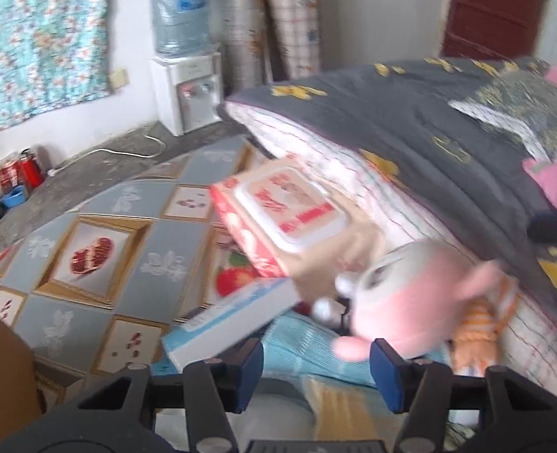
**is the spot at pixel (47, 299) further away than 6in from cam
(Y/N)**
Y

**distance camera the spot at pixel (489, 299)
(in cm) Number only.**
22.7

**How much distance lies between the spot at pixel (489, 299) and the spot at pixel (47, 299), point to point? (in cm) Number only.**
44.3

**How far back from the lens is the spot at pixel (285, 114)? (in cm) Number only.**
43.6

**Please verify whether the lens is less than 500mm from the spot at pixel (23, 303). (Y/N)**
Y

